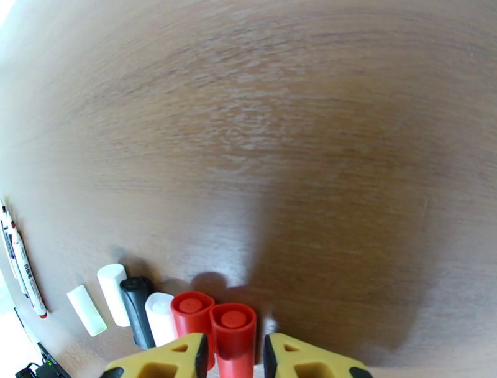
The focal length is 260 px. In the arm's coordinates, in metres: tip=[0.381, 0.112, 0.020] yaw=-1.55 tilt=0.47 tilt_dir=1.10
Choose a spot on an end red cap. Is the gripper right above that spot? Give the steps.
End red cap: pixel (233, 332)
Going straight down, the gripper lands at: (248, 337)
Error right in the picture ≈ -0.003 m
Error up in the picture ≈ 0.008 m
Picture right, in the arm's axes = (cos(yaw), sin(yaw)) = (cos(-1.55), sin(-1.55)) = (0.021, -1.000)
Picture up, in the arm's axes = (-sin(yaw), cos(yaw)) = (1.000, 0.021)
Move = error right × picture right + error up × picture up = -0.003 × (0.021, -1.000) + 0.008 × (1.000, 0.021) = (0.008, 0.003) m
Goal = tip + move = (0.381, 0.112) + (0.008, 0.003) = (0.389, 0.115) m
Length of the move = √(0.008² + 0.003²) = 0.009 m
Lined up (within 0.02 m)? 0.009 < 0.02, so yes
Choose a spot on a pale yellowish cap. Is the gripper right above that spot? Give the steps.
Pale yellowish cap: pixel (87, 311)
Going straight down, the gripper lands at: (248, 337)
Error right in the picture ≈ -0.125 m
Error up in the picture ≈ -0.038 m, after correcting for the viewing angle (in raw pixels, the point is above the landing spot)
Picture right, in the arm's axes = (cos(yaw), sin(yaw)) = (cos(-1.55), sin(-1.55)) = (0.021, -1.000)
Picture up, in the arm's axes = (-sin(yaw), cos(yaw)) = (1.000, 0.021)
Move = error right × picture right + error up × picture up = -0.125 × (0.021, -1.000) + (-0.038) × (1.000, 0.021) = (-0.041, 0.124) m
Goal = tip + move = (0.381, 0.112) + (-0.041, 0.124) = (0.340, 0.236) m
Length of the move = √((-0.041)² + 0.124²) = 0.131 m
Lined up (within 0.02 m)? 0.131 ≥ 0.02, so no
